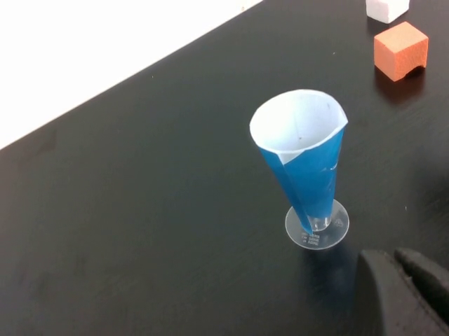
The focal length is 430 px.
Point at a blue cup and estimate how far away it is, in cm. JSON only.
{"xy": [297, 129], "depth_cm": 29.9}
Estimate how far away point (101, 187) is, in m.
0.464
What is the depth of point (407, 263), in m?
0.104
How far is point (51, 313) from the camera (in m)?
0.378
